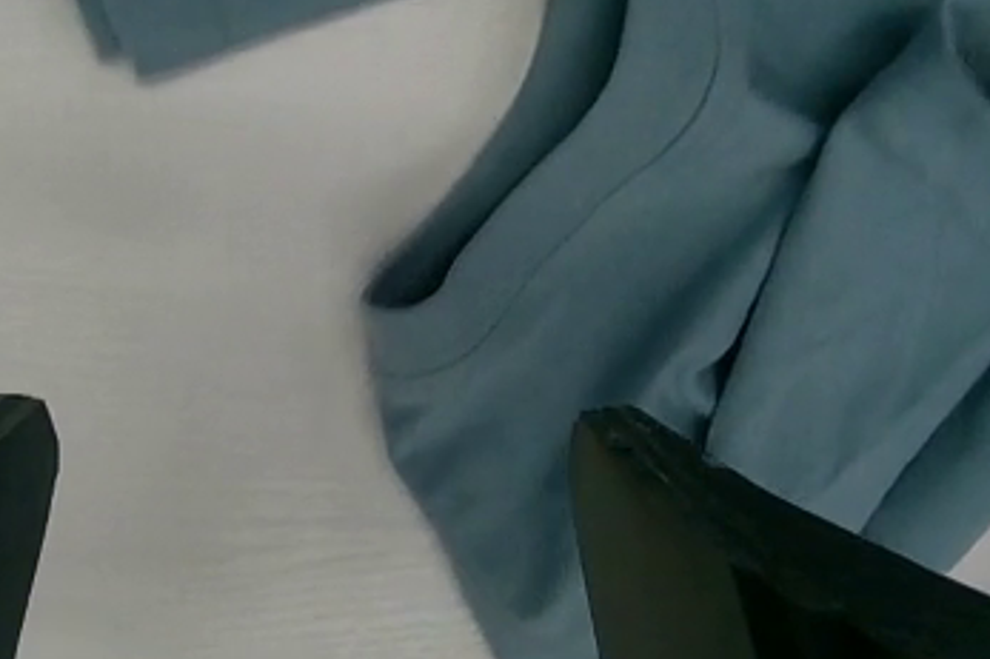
> Tell me how much farther the gripper must advance to line up with the t-shirt near (863,181). In inches, please.
3.8 in
> Side offset from my fingertips to the t-shirt near (863,181) (inches)?
right 4.7 in
